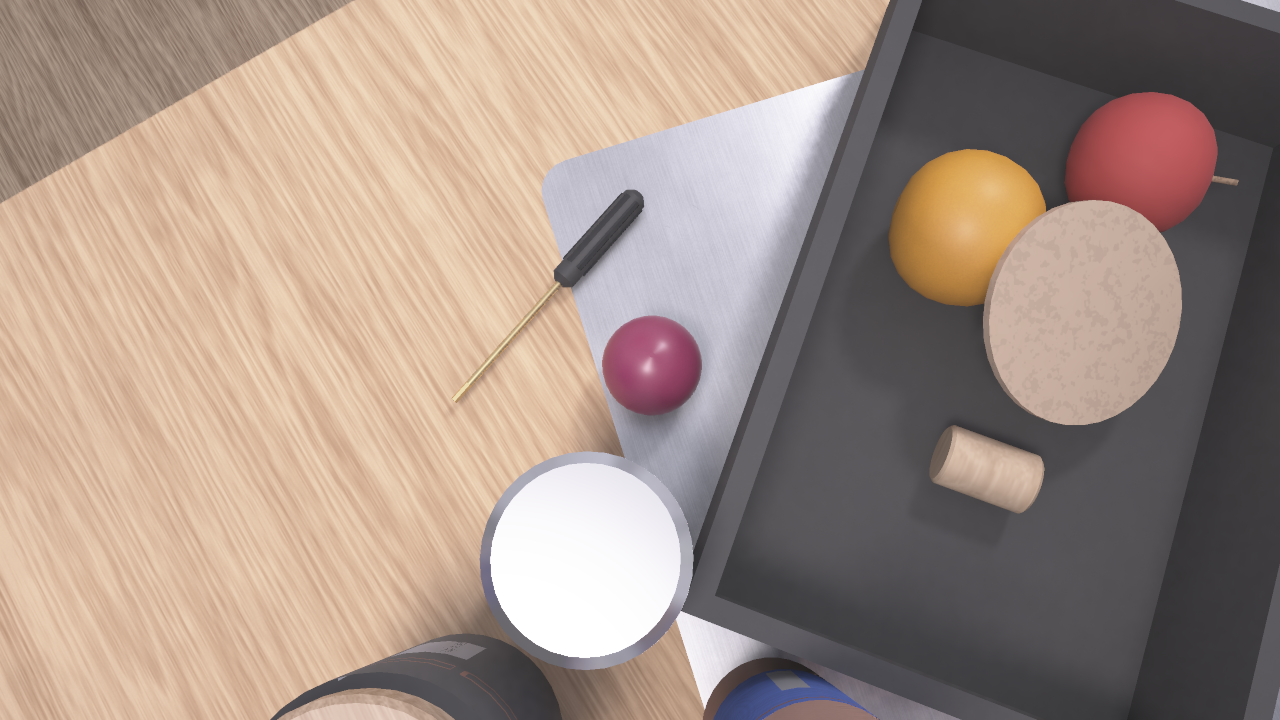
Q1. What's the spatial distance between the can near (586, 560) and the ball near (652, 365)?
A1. about 4.4 inches

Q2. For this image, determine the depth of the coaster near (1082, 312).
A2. about 14.6 inches

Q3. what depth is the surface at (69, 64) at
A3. about 46.6 inches

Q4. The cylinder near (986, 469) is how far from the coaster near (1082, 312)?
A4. about 2.9 inches

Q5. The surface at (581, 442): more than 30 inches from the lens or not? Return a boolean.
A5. false

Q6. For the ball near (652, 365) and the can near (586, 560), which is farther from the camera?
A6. the ball

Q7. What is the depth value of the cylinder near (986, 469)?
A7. about 14.9 inches

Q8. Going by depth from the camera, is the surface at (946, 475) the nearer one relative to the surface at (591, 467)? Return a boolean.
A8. false

